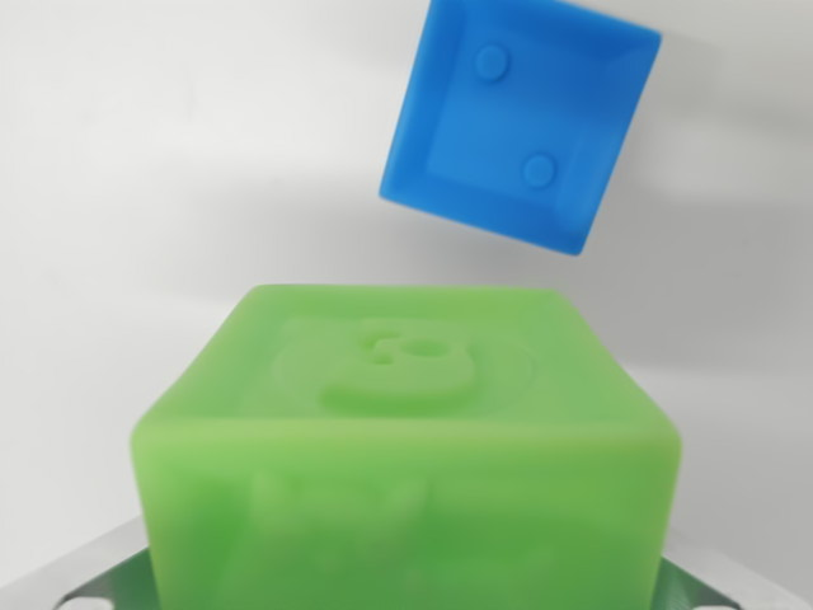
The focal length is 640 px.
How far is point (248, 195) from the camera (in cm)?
20.7
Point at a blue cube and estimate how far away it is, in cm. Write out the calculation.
Location: (526, 88)
Edges: (410, 80), (621, 145)
Size in the image = √((621 − 410)² + (145 − 80)²) = 221 px
Physical size ≈ 5.2 cm
Depth = focal length × physical size ÷ size in the image = 640 × 5.2 ÷ 221 = 15.1 cm
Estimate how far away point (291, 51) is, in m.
0.195
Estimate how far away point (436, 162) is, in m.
0.156
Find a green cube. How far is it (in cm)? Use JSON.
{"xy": [365, 447], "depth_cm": 7.0}
